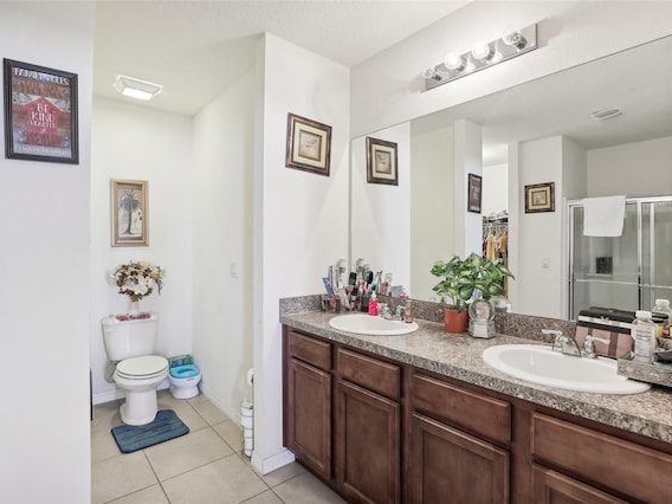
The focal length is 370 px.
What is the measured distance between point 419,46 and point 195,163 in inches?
90.6

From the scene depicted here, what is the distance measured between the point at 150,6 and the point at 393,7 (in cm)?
125

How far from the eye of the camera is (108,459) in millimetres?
2378

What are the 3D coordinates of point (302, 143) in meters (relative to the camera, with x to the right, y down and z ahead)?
(-0.21, -0.68, 2.37)

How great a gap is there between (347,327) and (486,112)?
136cm

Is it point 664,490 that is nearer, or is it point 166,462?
point 664,490

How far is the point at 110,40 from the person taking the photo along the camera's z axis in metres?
2.31

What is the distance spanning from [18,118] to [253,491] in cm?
208

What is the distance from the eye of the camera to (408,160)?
2.31 m

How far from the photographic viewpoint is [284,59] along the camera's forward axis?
230 centimetres

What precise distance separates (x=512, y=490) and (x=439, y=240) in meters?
1.27

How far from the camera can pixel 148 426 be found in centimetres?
279

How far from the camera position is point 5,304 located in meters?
1.56

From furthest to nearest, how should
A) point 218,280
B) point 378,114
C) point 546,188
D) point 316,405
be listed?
point 218,280 > point 378,114 > point 316,405 > point 546,188

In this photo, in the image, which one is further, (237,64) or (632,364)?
(237,64)

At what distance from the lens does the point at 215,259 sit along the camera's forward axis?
10.4 ft

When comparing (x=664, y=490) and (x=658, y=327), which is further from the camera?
(x=658, y=327)

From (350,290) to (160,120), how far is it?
2.40 metres

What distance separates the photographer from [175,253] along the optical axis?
354 centimetres

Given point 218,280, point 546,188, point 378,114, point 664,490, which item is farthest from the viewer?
point 218,280

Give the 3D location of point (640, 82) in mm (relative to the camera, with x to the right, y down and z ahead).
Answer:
(1196, -666, 1418)

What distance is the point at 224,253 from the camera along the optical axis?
9.98 ft

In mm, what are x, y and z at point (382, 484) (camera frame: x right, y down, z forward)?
(209, 1031, 1655)
